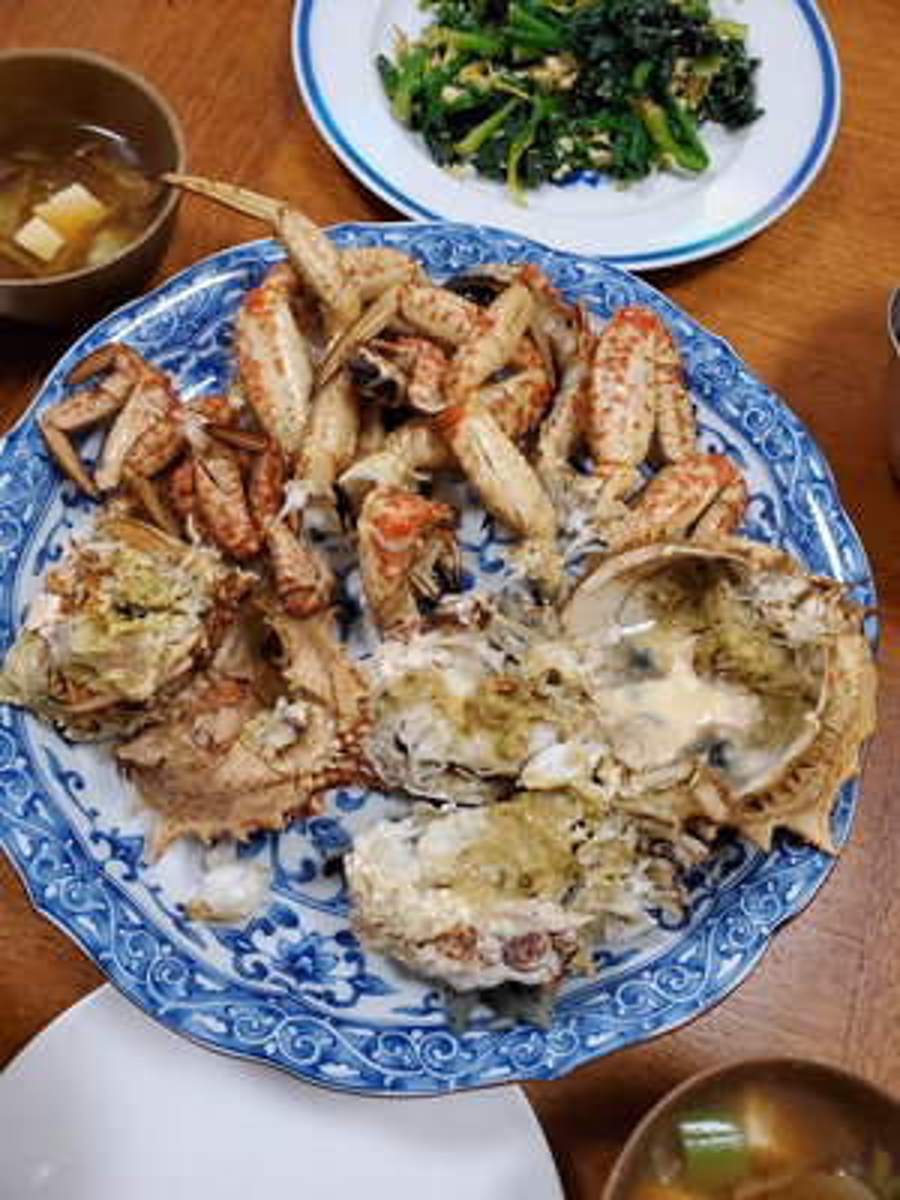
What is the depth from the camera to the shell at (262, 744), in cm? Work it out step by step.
Edge pixels: (116, 759), (361, 677)
True size parallel to the image plane ≈ 8.5 cm
Size in the image = √((361 − 116)² + (759 − 677)²) = 258 px
Focal length ≈ 900 px
Distance = focal length × true size ÷ size in the image = 900 × 8.5 ÷ 258 = 29.7 cm
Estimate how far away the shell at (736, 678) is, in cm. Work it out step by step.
Edge pixels: (561, 633), (865, 633)
True size parallel to the image plane ≈ 10.5 cm
Size in the image = 865 − 561 = 304 px
Distance = focal length × true size ÷ size in the image = 900 × 10.5 ÷ 304 = 31.1 cm
